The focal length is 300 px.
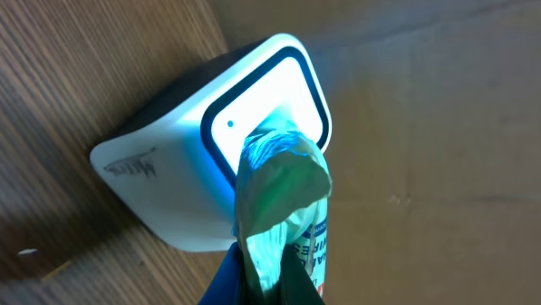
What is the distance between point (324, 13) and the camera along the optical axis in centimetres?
21.5

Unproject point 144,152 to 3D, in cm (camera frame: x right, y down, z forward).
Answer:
(-5.8, 0.0, 13.4)

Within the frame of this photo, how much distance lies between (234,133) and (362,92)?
127 mm

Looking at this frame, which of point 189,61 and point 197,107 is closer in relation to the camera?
point 197,107

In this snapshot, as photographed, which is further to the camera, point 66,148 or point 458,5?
point 458,5

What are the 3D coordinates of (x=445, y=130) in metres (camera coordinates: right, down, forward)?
(0.128, -0.016, 0.216)

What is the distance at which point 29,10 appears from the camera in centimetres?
13.6

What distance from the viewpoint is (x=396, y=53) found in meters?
0.207

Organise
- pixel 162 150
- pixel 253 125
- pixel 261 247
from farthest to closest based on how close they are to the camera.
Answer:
pixel 253 125, pixel 162 150, pixel 261 247

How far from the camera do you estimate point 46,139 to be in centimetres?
13.8

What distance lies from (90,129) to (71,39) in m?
0.047

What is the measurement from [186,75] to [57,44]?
3.01 inches

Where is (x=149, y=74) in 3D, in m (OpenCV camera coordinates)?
(-0.078, -0.050, 0.188)

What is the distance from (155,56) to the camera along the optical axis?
0.192 metres

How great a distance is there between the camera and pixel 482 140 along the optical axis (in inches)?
8.16

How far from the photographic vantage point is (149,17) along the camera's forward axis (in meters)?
0.191

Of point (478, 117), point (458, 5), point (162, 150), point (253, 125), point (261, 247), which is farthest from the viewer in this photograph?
point (478, 117)

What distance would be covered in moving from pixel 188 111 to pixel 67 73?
71mm

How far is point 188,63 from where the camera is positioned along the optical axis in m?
0.217

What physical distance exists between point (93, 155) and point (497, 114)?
0.246m

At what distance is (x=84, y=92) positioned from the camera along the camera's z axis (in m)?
0.154

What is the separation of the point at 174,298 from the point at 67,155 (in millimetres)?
109
